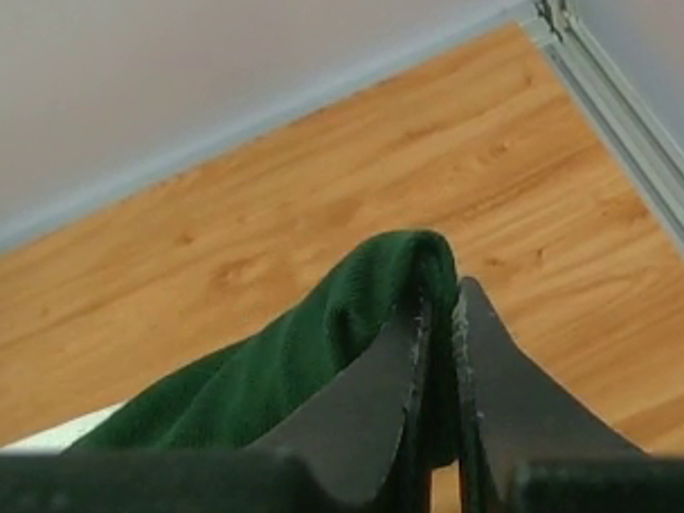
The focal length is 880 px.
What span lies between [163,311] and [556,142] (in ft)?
1.30

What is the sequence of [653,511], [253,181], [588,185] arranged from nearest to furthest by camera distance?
[653,511]
[588,185]
[253,181]

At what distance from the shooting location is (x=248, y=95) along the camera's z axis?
916 mm

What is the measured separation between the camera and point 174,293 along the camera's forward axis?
2.775 feet

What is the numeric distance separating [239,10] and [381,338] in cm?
76.8

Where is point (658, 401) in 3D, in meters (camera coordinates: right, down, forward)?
(0.237, 0.109, 0.642)

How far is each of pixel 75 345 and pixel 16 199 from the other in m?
0.18

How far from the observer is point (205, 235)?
2.859 ft

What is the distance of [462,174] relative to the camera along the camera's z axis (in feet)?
2.66

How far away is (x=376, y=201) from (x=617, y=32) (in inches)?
11.01

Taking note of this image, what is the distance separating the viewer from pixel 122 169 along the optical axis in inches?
37.03

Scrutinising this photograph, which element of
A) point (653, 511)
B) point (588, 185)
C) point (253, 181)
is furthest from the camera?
point (253, 181)

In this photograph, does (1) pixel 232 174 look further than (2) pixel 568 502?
Yes

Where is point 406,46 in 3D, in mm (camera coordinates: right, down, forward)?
(69, -225, 918)

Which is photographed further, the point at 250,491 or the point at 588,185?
the point at 588,185

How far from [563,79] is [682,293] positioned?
10.86 inches

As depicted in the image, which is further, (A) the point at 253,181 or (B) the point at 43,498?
(A) the point at 253,181

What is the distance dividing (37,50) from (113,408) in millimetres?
326

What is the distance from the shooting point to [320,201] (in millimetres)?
848

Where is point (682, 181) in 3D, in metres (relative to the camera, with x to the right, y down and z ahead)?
(0.312, -0.068, 0.765)

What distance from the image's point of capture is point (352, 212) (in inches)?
32.65

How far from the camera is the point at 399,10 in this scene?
885 millimetres

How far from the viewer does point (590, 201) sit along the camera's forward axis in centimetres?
74.9
